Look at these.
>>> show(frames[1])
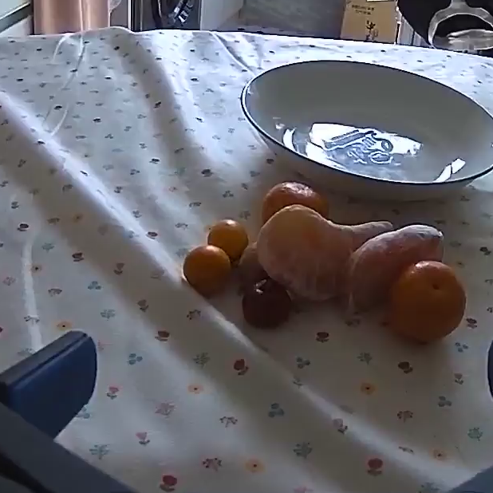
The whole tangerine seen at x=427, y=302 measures 4 cm across.
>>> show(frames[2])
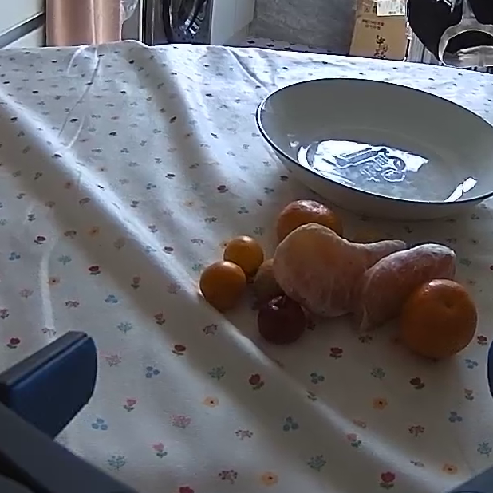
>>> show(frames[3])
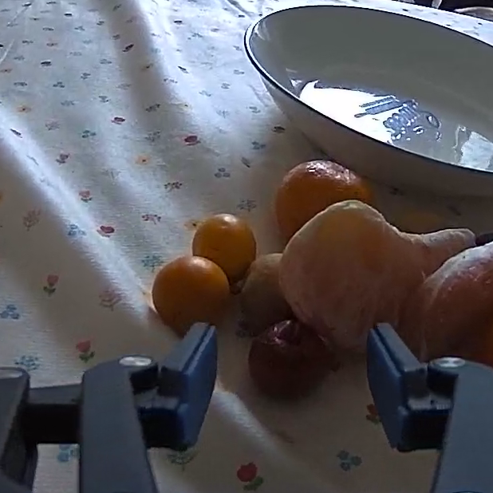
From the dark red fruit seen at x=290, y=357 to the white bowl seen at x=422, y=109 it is 23 cm.
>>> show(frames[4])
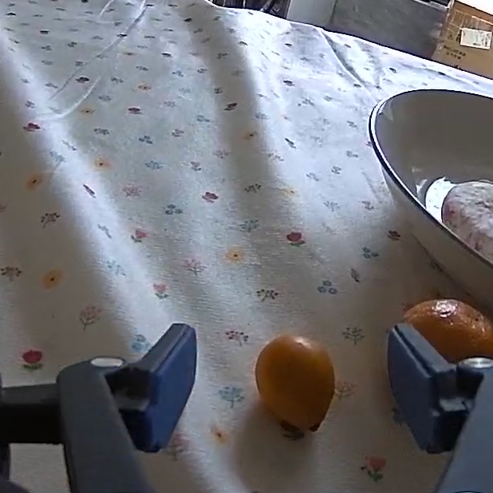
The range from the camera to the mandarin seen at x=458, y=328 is 18 cm.
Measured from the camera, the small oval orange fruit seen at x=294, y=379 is 16 cm away.
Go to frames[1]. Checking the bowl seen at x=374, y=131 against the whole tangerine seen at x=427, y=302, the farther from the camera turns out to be the bowl.
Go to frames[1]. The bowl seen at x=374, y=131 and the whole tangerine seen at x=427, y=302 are 23 cm apart.
